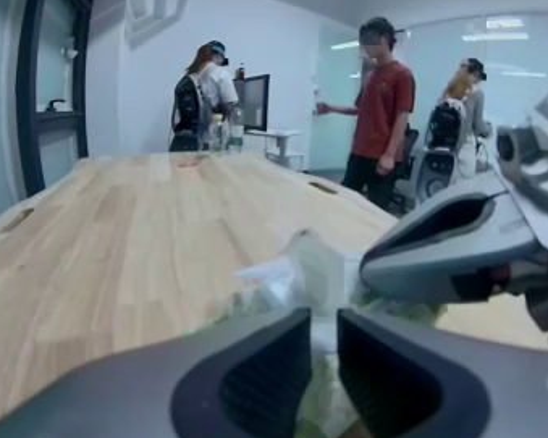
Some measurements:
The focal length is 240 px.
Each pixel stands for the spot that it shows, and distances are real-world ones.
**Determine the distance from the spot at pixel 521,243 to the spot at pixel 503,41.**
About 3.24 m

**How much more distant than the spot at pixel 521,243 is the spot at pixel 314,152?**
About 3.61 m

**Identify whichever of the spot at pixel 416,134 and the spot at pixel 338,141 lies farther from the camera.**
The spot at pixel 338,141

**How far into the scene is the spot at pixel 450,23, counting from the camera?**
About 1.90 m

